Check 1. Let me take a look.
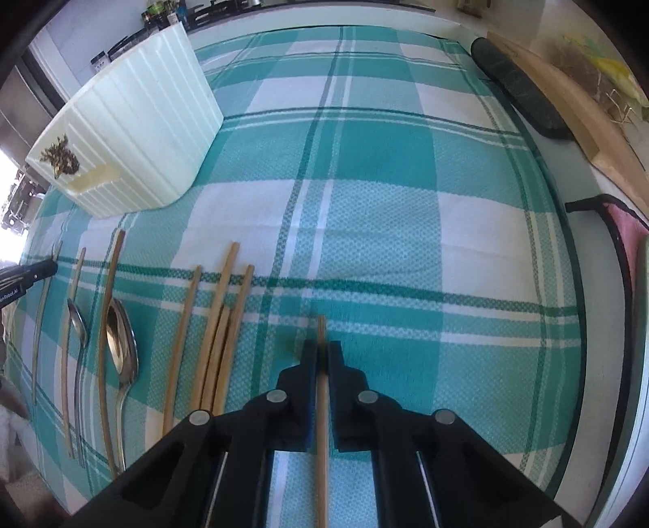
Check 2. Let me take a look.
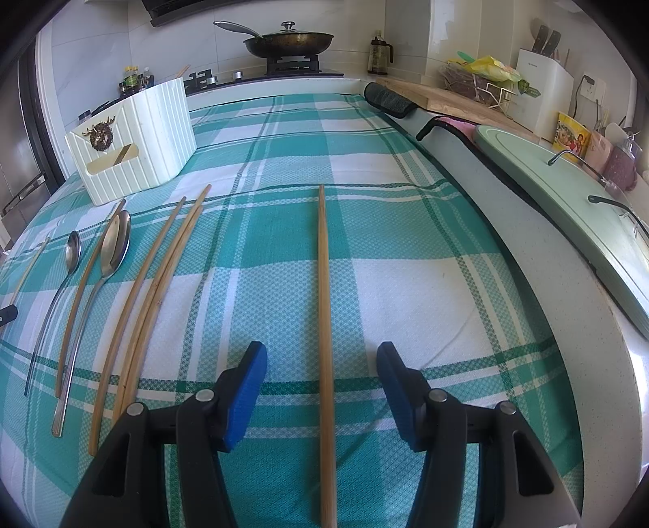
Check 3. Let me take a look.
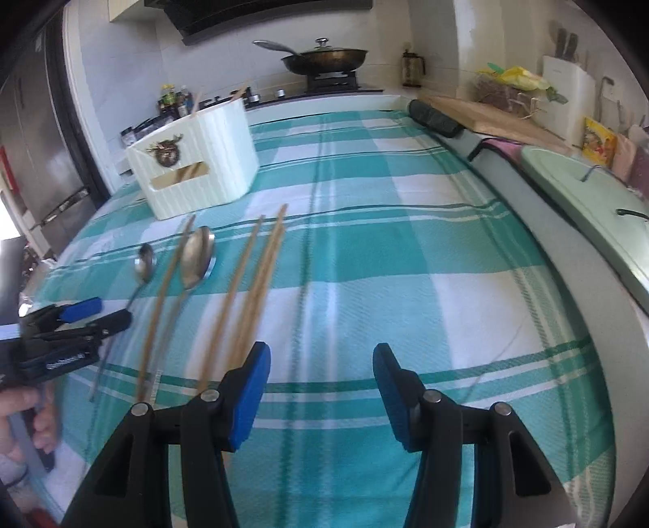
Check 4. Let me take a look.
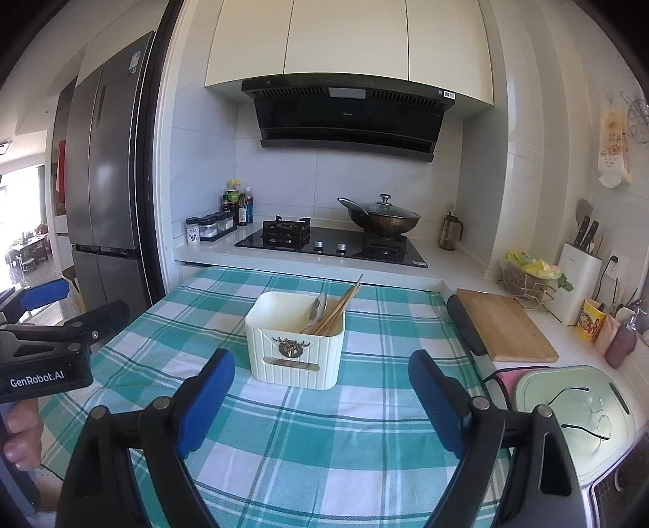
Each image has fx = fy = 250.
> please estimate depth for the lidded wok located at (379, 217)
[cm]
around 89.8 cm
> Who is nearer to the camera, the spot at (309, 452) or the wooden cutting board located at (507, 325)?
the spot at (309, 452)
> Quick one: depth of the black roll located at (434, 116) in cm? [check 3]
around 33.7 cm
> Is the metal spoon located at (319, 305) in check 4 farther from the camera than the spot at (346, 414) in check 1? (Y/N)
Y
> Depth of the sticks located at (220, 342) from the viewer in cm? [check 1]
around 13.2 cm
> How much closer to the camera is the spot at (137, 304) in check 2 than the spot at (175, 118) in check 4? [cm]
55.1 cm
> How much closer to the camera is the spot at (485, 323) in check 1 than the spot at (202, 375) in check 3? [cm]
2.5 cm
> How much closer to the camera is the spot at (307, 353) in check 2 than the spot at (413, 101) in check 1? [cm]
6.4 cm
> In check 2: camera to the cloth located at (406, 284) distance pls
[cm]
around 14.6 cm
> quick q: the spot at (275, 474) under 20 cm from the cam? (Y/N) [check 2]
Y
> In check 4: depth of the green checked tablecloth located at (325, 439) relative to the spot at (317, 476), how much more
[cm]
around 6.0 cm
